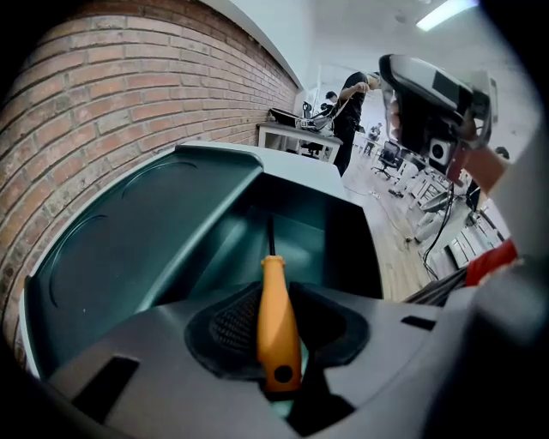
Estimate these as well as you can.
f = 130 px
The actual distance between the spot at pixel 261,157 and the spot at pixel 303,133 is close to 892 millimeters.
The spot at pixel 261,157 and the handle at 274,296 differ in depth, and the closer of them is the handle at 274,296.
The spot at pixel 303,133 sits 993 millimeters from the camera.
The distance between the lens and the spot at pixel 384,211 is 1613 millimeters.
